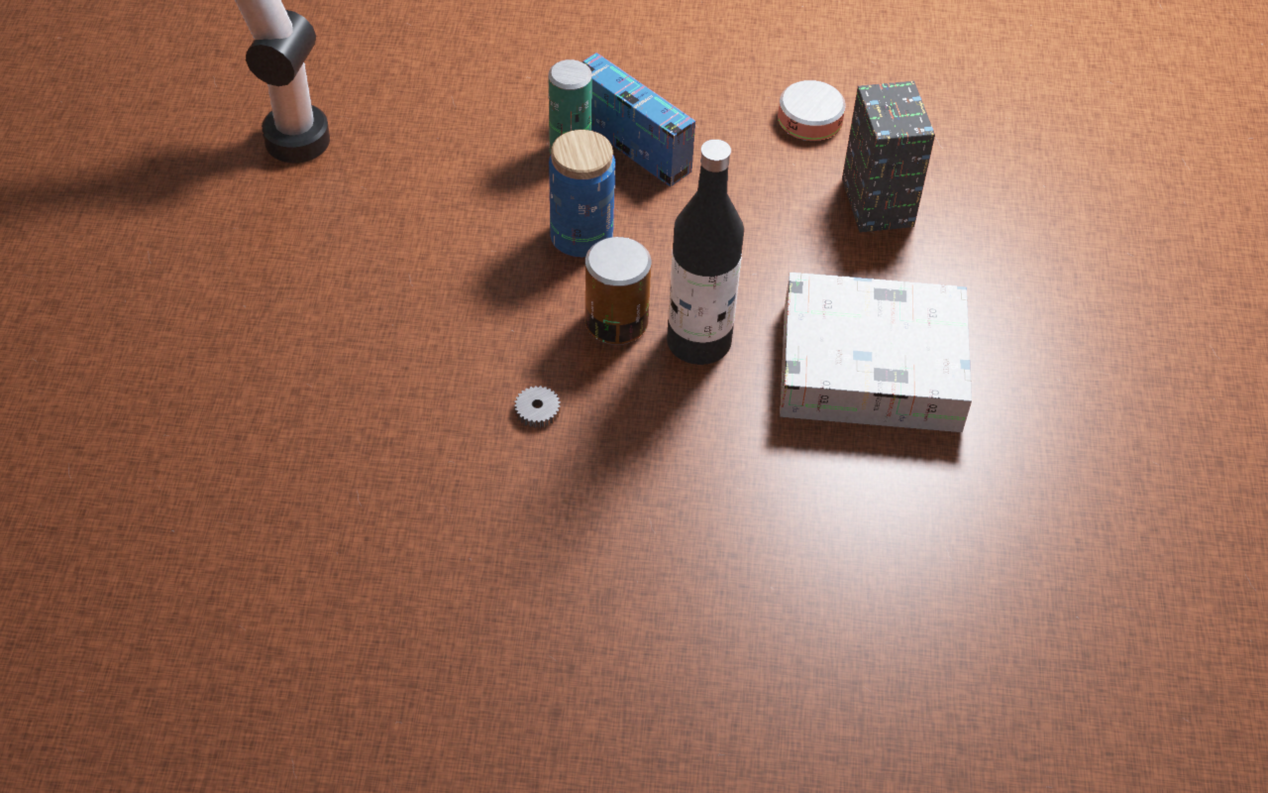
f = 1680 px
**Question:** Please determine how far apart the box at pixel (x=640, y=122) and the jar at pixel (x=581, y=191) are. Give it in meters. A rough figure will do.
**Answer:** Around 0.2 meters, point to point.

**Question:** Please determine how far apart the bottle at pixel (x=705, y=265) and the spot at (x=853, y=273) are. Give it in meters. A rough figure will do.
**Answer:** Around 0.3 meters, point to point.

**Question:** Please determine how far apart the spot at (x=549, y=411) and the spot at (x=1257, y=7) are. Give it in meters. A rough figure will do.
**Answer:** Around 1.2 meters, point to point.

